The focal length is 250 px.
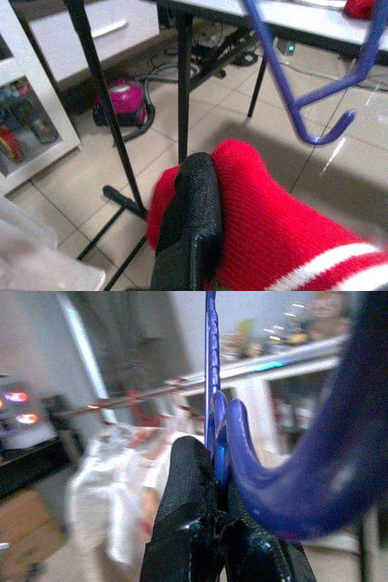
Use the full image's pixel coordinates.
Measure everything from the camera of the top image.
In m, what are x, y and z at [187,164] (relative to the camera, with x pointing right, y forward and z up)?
(-0.003, 0.084, -0.006)

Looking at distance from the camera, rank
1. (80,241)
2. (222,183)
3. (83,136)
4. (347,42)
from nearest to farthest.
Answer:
(222,183)
(347,42)
(80,241)
(83,136)

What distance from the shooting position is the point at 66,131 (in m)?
1.018

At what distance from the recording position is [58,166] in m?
1.021

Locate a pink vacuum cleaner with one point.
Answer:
[125, 100]

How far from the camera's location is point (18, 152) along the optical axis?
913 millimetres

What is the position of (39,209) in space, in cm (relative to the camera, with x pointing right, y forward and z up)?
(-57.3, 90.2, -23.0)

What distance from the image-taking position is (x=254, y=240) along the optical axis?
0.057 m

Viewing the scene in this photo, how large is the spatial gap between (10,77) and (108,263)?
67.2cm

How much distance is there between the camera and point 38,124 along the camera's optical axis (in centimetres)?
93.5

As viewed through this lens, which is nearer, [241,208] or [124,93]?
[241,208]

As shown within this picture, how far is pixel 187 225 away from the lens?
60 millimetres

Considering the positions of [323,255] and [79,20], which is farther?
[79,20]

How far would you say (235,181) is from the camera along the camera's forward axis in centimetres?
7.1

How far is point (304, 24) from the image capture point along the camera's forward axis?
0.336 meters

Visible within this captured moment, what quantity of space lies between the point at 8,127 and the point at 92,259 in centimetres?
54.3

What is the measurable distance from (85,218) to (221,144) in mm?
928
